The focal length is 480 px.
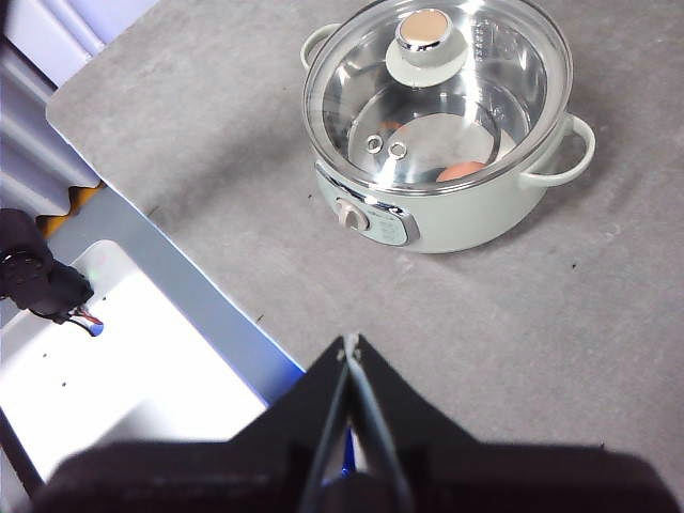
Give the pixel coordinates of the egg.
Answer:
(465, 172)

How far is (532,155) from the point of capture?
387 mm

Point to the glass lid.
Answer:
[437, 92]

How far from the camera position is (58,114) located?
747 millimetres

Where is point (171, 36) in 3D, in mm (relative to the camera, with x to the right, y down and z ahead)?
(-281, -343, 761)

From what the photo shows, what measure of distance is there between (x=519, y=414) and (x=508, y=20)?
0.357 metres

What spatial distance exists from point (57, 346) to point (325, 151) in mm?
396

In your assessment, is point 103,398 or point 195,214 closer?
point 103,398

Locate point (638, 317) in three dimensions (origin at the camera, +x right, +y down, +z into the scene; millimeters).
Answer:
(265, 58, 446)

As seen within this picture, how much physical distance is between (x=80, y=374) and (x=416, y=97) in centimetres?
48.8

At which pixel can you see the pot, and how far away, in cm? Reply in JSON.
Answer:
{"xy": [448, 138], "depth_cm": 52.5}

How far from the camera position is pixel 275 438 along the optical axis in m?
0.079

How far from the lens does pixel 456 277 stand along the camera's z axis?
501 millimetres

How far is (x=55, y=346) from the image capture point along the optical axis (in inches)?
22.24

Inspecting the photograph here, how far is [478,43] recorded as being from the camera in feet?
1.528

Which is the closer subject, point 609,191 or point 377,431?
point 377,431

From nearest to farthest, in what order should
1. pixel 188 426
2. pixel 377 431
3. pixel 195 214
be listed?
pixel 377 431
pixel 188 426
pixel 195 214

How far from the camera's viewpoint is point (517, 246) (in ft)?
1.638

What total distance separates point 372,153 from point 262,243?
0.167m

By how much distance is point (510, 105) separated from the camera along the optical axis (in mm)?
490
